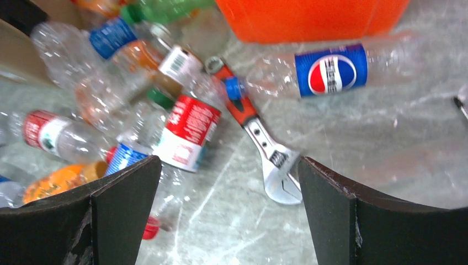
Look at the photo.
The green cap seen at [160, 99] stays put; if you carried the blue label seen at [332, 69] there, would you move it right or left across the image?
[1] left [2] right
1

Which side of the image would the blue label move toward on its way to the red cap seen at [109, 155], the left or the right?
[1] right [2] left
2

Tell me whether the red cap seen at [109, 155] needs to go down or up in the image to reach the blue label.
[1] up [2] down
1

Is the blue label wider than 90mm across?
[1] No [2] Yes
1

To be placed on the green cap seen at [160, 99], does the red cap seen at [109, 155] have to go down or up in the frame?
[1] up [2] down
1

